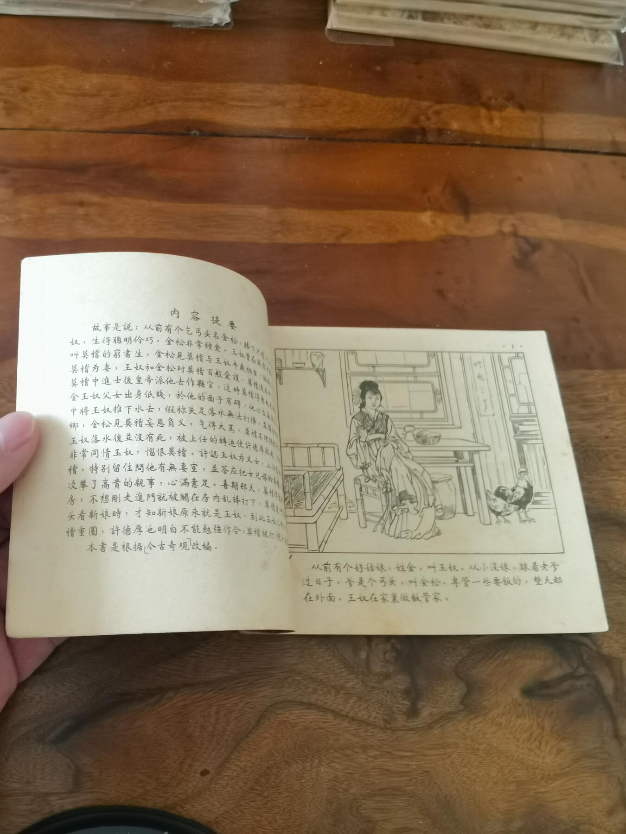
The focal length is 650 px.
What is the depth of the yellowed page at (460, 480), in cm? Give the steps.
Edges: (284, 487), (581, 487)
Physical span ≈ 11.6 cm
Span in the image = 581 - 284 = 297 px
Depth = focal length * physical span / span in the image = 650 * 11.6 / 297 = 25.4 cm
